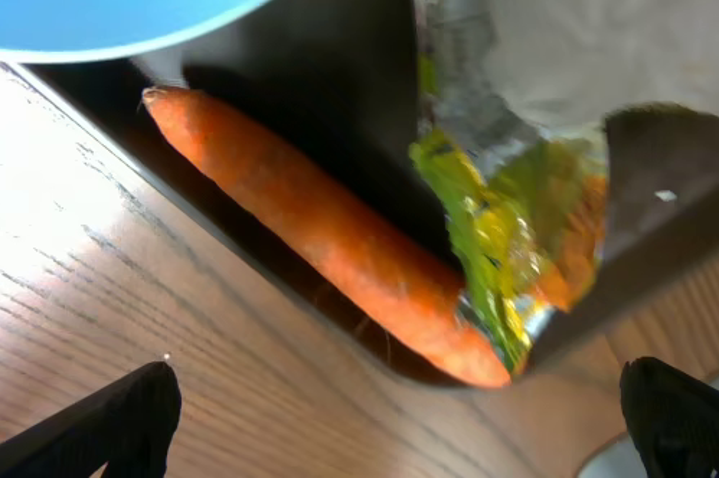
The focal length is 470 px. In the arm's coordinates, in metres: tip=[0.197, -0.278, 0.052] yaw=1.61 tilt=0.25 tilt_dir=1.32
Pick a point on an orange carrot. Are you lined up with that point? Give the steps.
Orange carrot: at (379, 268)
Going straight down, the gripper lands at: (367, 282)
Offset right in the picture ≈ 0.004 m
Offset up in the picture ≈ 0.003 m
Picture right, in the arm's axes = (cos(yaw), sin(yaw)) = (cos(1.61), sin(1.61)) = (-0.039, 0.999)
Picture up, in the arm's axes = (-sin(yaw), cos(yaw)) = (-0.999, -0.039)
Move = offset right × picture right + offset up × picture up = 0.004 × (-0.039, 0.999) + 0.003 × (-0.999, -0.039) = (-0.003, 0.004) m
Target = tip + move = (0.197, -0.278) + (-0.003, 0.004) = (0.194, -0.274) m
Length of the move = √((-0.003)² + 0.004²) = 0.005 m
Lined up (within 0.02 m)? 0.005 < 0.02, so yes
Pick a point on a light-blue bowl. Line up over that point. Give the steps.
Light-blue bowl: at (28, 10)
Going straight down, the gripper lands at: (367, 282)
Offset right in the picture ≈ -0.059 m
Offset up in the picture ≈ 0.067 m
Picture right, in the arm's axes = (cos(yaw), sin(yaw)) = (cos(1.61), sin(1.61)) = (-0.039, 0.999)
Picture up, in the arm's axes = (-sin(yaw), cos(yaw)) = (-0.999, -0.039)
Move = offset right × picture right + offset up × picture up = -0.059 × (-0.039, 0.999) + 0.067 × (-0.999, -0.039) = (-0.065, -0.062) m
Target = tip + move = (0.197, -0.278) + (-0.065, -0.062) = (0.132, -0.340) m
Length of the move = √((-0.065)² + (-0.062)²) = 0.090 m
Lined up before moving (within 0.02 m)? 0.090 ≥ 0.02, so no
